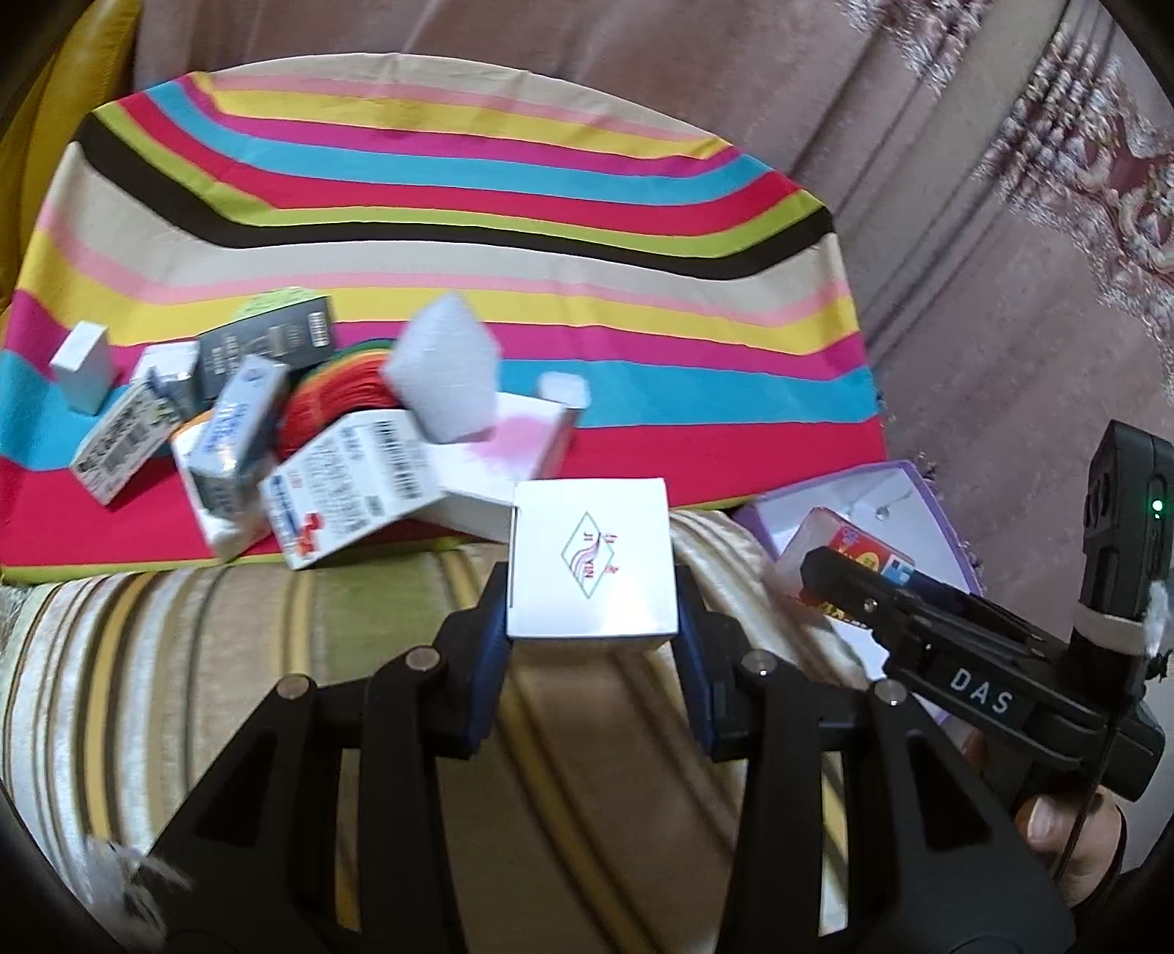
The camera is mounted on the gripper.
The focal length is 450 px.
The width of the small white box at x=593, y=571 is 1.5 inches.
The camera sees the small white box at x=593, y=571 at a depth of 4.0 inches.
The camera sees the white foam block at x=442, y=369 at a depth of 7.0 inches.
